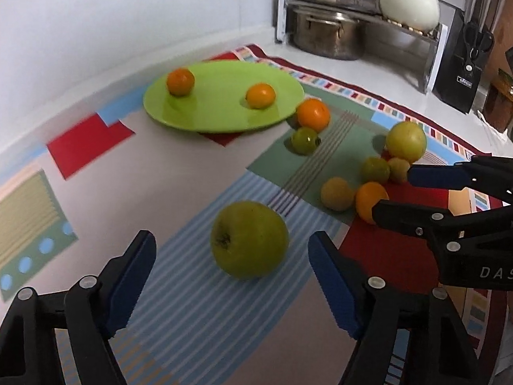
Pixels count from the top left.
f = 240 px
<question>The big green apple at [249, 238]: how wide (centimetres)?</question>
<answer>4.8 cm wide.</answer>
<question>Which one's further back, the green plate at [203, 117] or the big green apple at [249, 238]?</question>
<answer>The green plate is more distant.</answer>
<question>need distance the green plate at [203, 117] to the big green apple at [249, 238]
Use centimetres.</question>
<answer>About 19.4 cm, straight-line.</answer>
